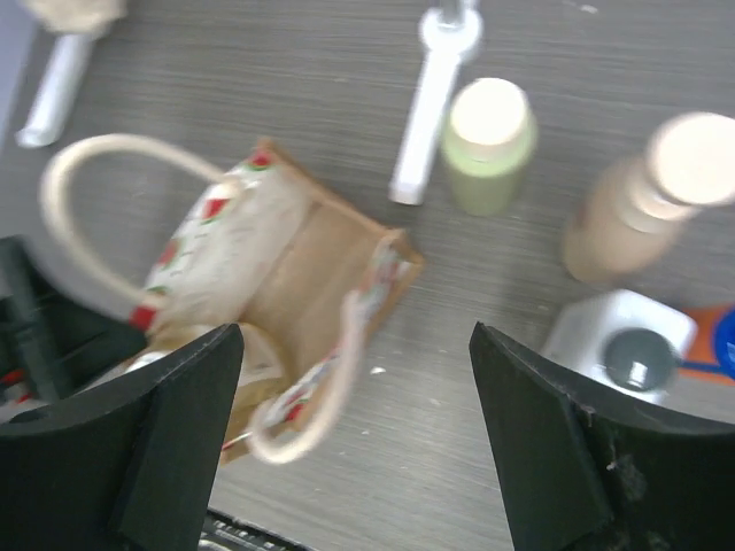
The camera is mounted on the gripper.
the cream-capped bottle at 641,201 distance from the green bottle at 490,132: 10.1 cm
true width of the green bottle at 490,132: 6.8 cm
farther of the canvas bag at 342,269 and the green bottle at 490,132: The canvas bag
